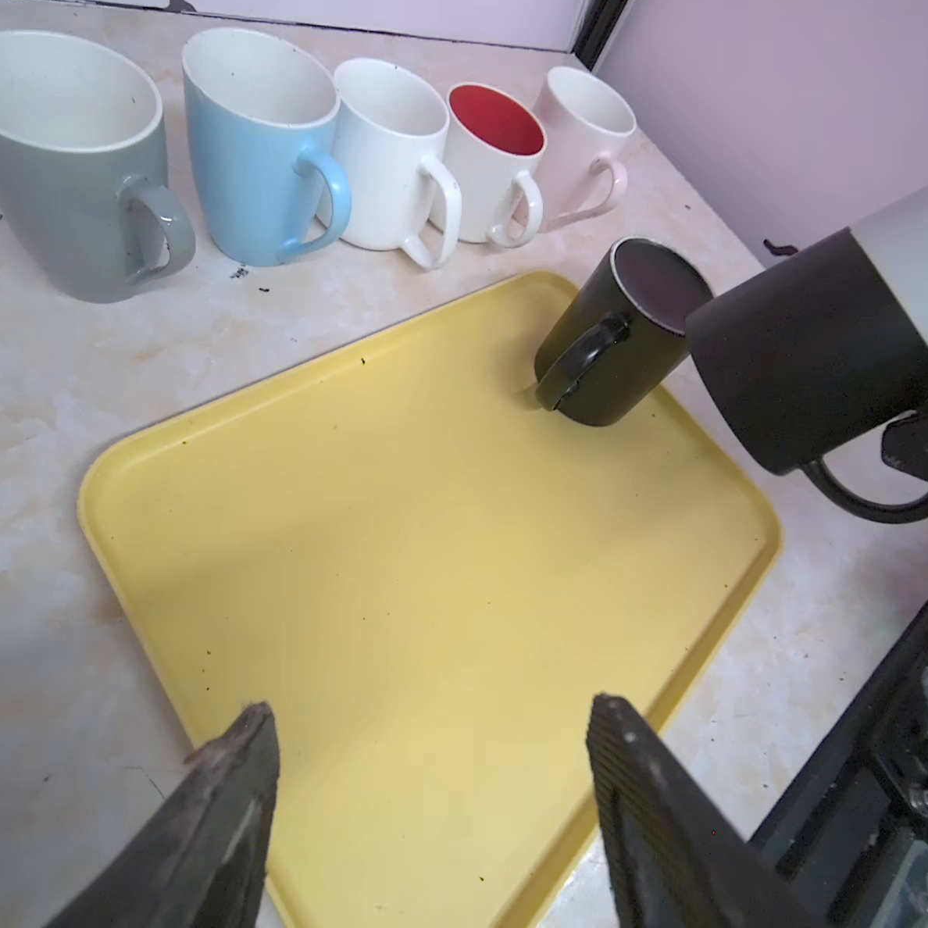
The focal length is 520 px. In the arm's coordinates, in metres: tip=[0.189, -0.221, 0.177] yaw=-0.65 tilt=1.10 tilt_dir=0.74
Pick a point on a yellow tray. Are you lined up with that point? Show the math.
Yellow tray: pixel (405, 558)
Spot straight below the gripper: (307, 787)
Error right in the picture ≈ 0.041 m
Error up in the picture ≈ 0.100 m
Picture right, in the arm's axes = (cos(yaw), sin(yaw)) = (cos(-0.65), sin(-0.65)) = (0.796, -0.605)
Picture up, in the arm's axes = (-sin(yaw), cos(yaw)) = (0.605, 0.796)
Move = error right × picture right + error up × picture up = 0.041 × (0.796, -0.605) + 0.100 × (0.605, 0.796) = (0.093, 0.055) m
Goal = tip + move = (0.189, -0.221) + (0.093, 0.055) = (0.282, -0.166) m
Length of the move = √(0.093² + 0.055²) = 0.108 m
Lined up (within 0.02 m)? 0.108 ≥ 0.02, so no
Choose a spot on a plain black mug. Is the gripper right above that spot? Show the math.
Plain black mug: pixel (616, 348)
Spot straight below the gripper: (307, 787)
Error right in the picture ≈ 0.146 m
Error up in the picture ≈ 0.206 m
Picture right, in the arm's axes = (cos(yaw), sin(yaw)) = (cos(-0.65), sin(-0.65)) = (0.796, -0.605)
Picture up, in the arm's axes = (-sin(yaw), cos(yaw)) = (0.605, 0.796)
Move = error right × picture right + error up × picture up = 0.146 × (0.796, -0.605) + 0.206 × (0.605, 0.796) = (0.241, 0.076) m
Goal = tip + move = (0.189, -0.221) + (0.241, 0.076) = (0.430, -0.145) m
Length of the move = √(0.241² + 0.076²) = 0.253 m
Lined up (within 0.02 m)? 0.253 ≥ 0.02, so no
